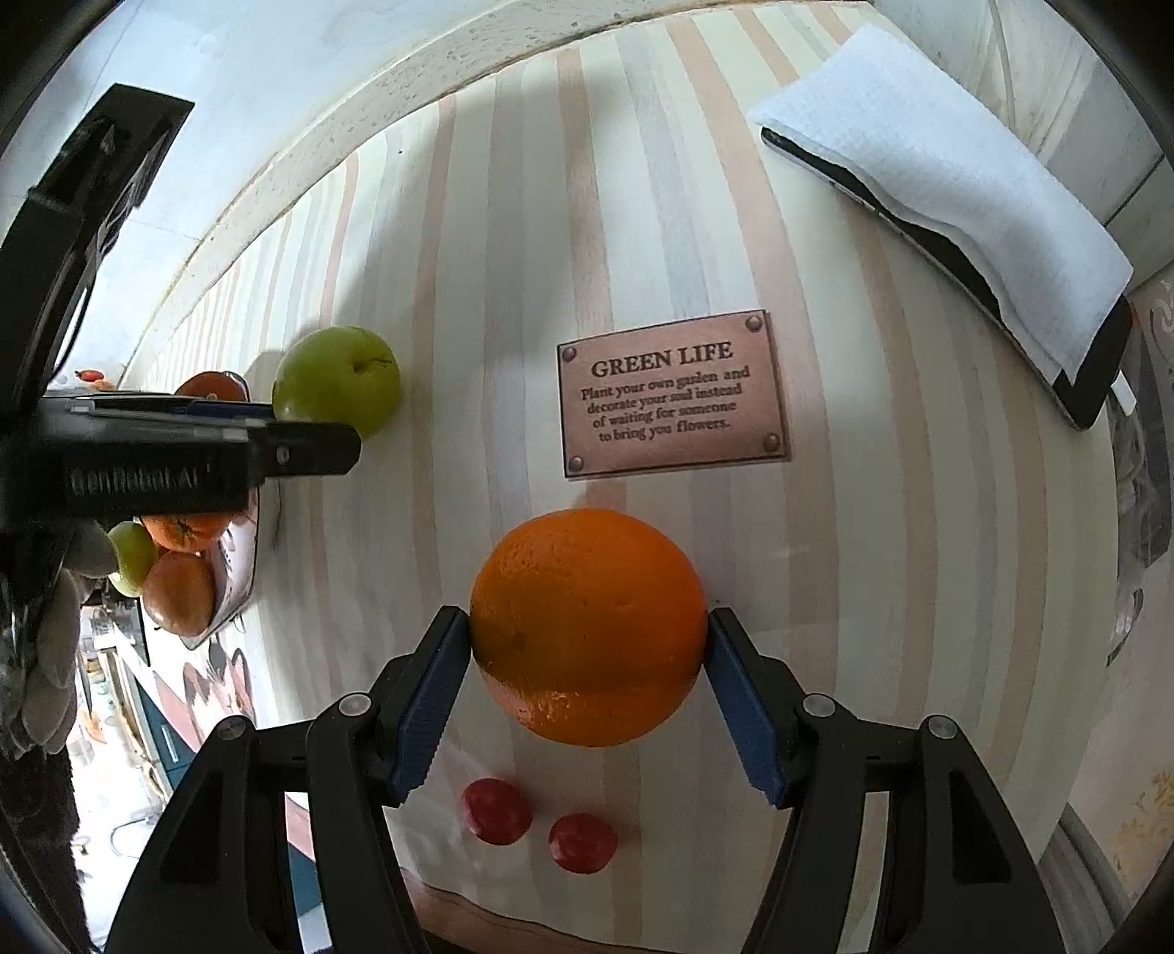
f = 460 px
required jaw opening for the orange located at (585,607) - 5.8 centimeters
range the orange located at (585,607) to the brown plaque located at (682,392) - 7.7 centimeters
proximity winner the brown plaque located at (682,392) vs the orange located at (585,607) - The orange
